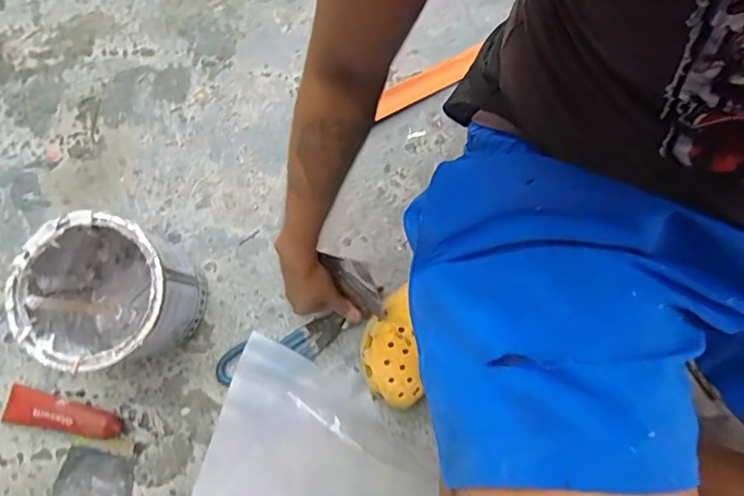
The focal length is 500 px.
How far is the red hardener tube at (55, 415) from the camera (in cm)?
66.9
